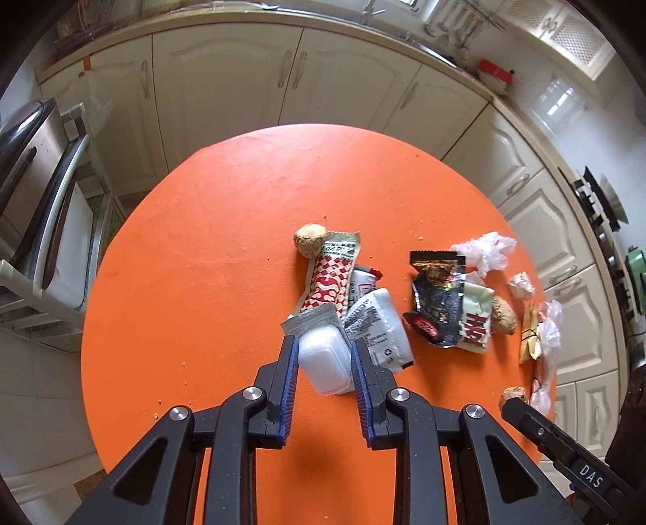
How far away does the spot at (x=422, y=356) sit from the point where this was shot?
(A) 10.8 centimetres (B) 47.8 centimetres (C) 22.7 centimetres (D) 5.1 centimetres
C
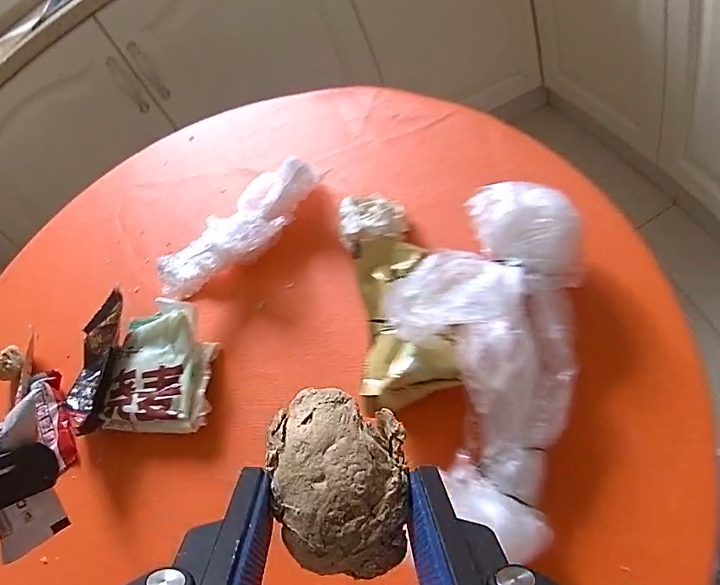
How far away does the spot at (x=660, y=111) sit from the point where this was shot?
(A) 184.1 centimetres (B) 44.0 centimetres (C) 90.0 centimetres (D) 21.5 centimetres
C
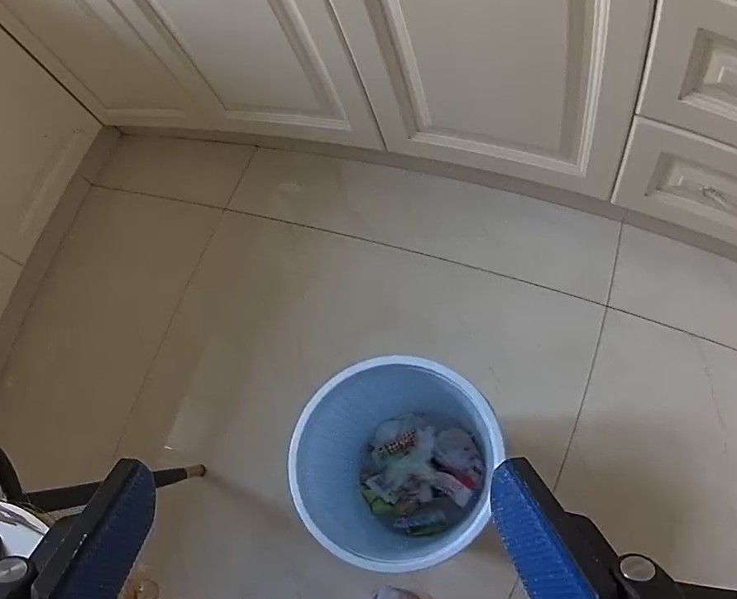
How far away does the spot at (x=696, y=47) sit from the point where this was shot?
(A) 43.0 centimetres (B) 78.0 centimetres
A
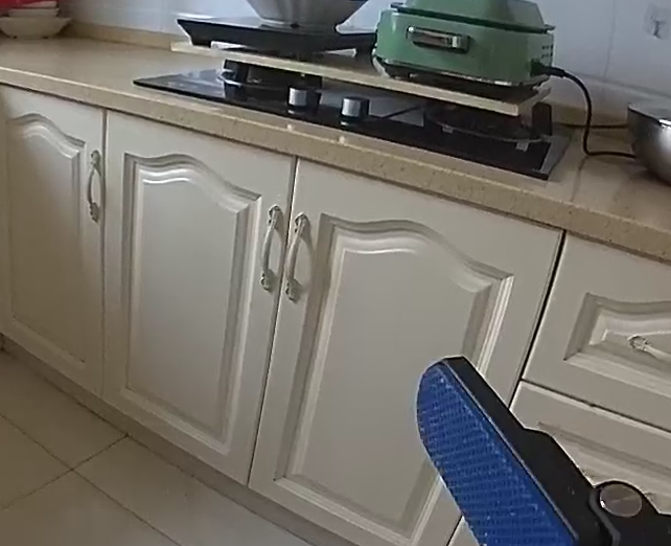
How far away does the spot at (x=174, y=229) sit from the point where this was shot?
(A) 110.6 centimetres (B) 59.0 centimetres
A
